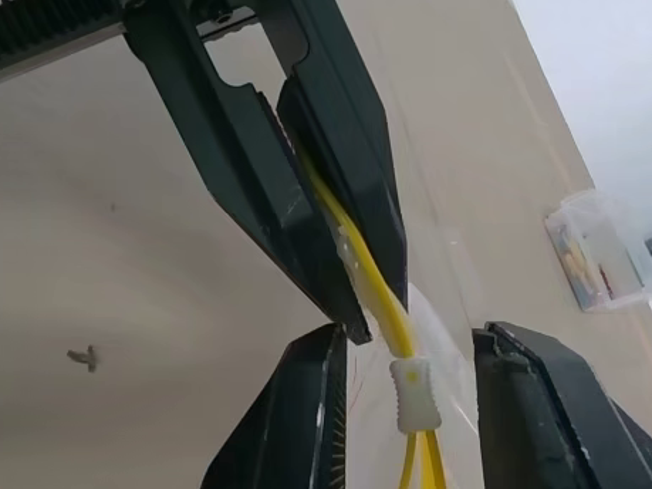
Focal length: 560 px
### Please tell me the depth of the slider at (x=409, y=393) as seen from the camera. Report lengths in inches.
Approximately 3.6 inches.

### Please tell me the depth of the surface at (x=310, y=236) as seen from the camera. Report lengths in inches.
Approximately 4.1 inches.

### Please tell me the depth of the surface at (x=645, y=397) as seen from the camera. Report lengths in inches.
Approximately 17.8 inches.

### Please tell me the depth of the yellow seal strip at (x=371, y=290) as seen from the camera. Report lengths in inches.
Approximately 4.0 inches.

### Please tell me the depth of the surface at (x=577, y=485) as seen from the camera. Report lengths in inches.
Approximately 2.2 inches.

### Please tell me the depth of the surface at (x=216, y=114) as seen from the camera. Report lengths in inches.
Approximately 4.2 inches.

